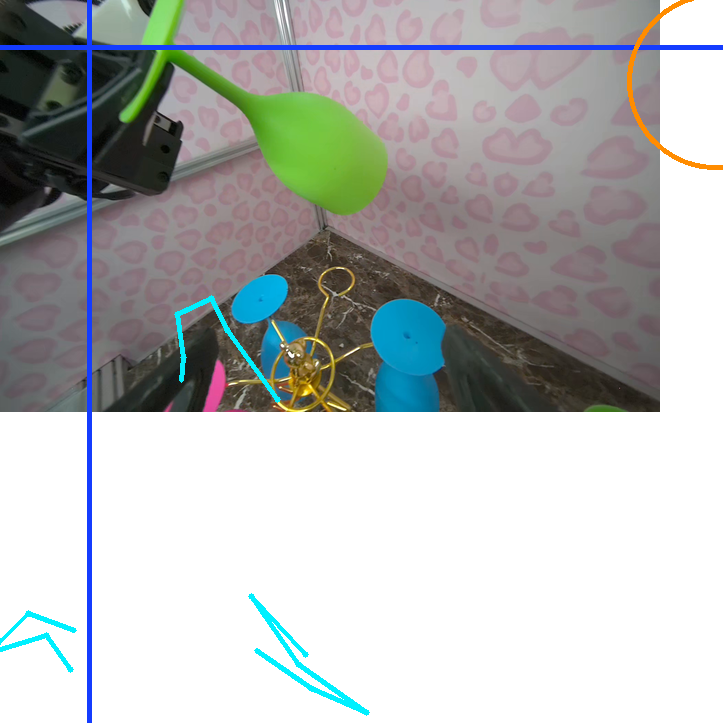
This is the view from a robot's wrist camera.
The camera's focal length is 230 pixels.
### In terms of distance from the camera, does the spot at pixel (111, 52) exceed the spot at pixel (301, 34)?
nope

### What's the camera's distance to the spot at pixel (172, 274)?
Somewhere near 669 millimetres.

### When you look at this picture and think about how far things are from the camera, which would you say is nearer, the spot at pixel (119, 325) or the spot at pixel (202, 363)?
I'd say the spot at pixel (202, 363).

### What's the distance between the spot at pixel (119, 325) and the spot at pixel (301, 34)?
About 908 millimetres apart.

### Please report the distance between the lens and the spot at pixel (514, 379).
Looks like 66 millimetres.

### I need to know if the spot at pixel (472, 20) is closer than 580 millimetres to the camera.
yep

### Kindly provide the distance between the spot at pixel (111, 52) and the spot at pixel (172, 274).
~696 millimetres

